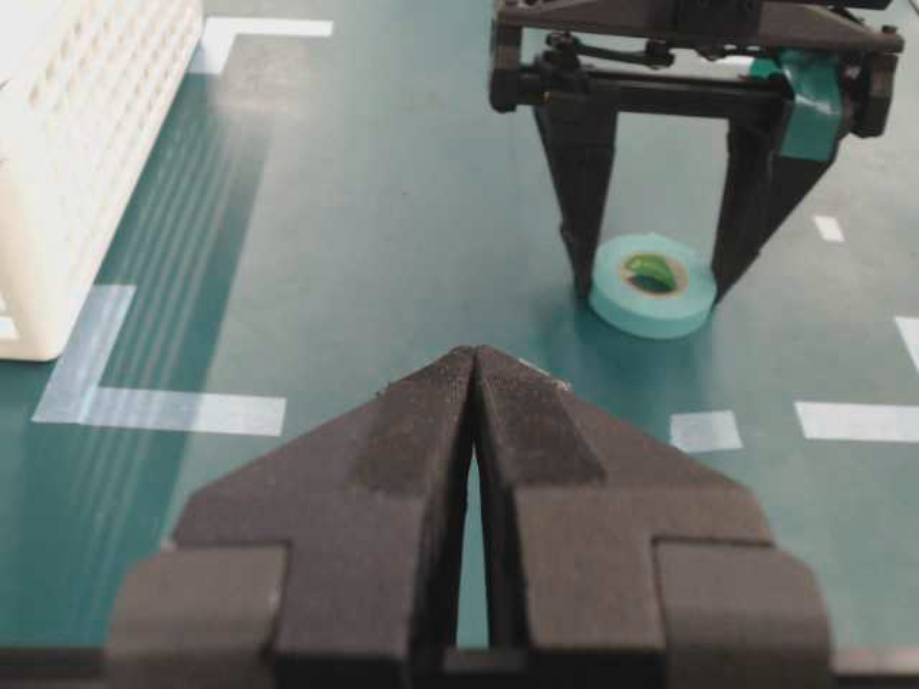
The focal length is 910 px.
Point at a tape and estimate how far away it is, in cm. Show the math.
Position in the image: (649, 307)
Edges: (594, 268), (711, 307)
Size in pixels = sqrt((711 - 594)^2 + (307 - 268)^2) = 123 px
True size ≈ 5.0 cm
Distance = focal length * true size / size in pixels = 910 * 5.0 / 123 = 37.0 cm
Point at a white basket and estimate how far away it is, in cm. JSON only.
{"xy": [91, 68], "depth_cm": 33.4}
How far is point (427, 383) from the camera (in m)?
0.129
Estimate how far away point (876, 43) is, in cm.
29.5
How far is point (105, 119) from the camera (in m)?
0.358
